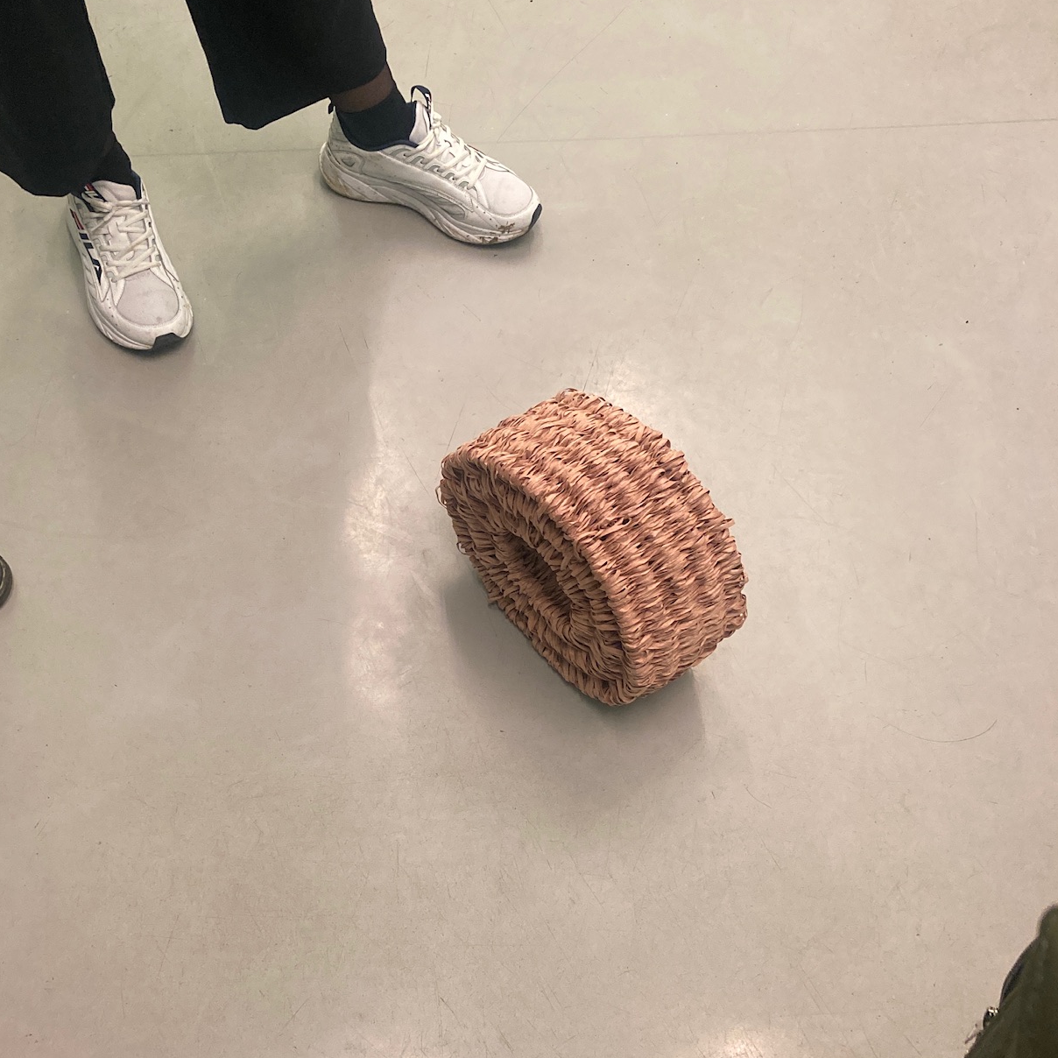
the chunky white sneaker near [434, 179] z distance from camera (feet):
6.2
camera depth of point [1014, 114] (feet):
6.7
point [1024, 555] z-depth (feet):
5.7
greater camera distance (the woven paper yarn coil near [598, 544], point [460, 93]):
point [460, 93]
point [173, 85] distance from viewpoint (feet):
7.0
